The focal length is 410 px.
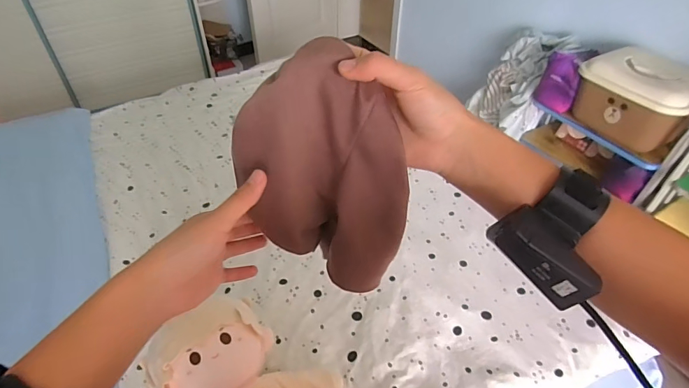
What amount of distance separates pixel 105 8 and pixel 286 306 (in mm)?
1851

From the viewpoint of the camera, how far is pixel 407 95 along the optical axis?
28.9cm

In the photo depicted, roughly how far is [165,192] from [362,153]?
3.831ft

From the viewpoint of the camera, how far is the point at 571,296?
0.889 ft

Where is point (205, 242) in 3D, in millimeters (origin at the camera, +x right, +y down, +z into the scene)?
(-100, 35, 288)

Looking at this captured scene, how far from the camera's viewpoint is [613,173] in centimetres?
151.1

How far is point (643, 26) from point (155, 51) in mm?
2234

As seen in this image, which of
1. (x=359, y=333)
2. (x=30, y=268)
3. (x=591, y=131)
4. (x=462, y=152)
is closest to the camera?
(x=462, y=152)

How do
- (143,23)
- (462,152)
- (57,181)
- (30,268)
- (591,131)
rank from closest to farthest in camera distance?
1. (462,152)
2. (30,268)
3. (57,181)
4. (591,131)
5. (143,23)

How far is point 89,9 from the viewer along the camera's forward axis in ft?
6.33

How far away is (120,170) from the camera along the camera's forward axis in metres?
1.37

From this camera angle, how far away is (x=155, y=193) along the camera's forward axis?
4.300 feet

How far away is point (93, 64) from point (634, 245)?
2.44 metres

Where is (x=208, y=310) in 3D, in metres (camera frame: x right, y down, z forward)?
(-0.265, 0.225, 0.775)

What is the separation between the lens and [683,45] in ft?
4.72

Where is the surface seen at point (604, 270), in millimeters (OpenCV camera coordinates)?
(178, 53, 295)

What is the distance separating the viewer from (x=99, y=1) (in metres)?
1.93

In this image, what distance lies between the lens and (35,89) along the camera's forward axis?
1944mm

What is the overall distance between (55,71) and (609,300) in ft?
8.00

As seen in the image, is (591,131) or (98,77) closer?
(591,131)

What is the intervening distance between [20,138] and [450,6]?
7.044 feet

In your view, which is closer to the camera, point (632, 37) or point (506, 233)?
point (506, 233)

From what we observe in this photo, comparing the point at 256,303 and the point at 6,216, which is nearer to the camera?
the point at 256,303
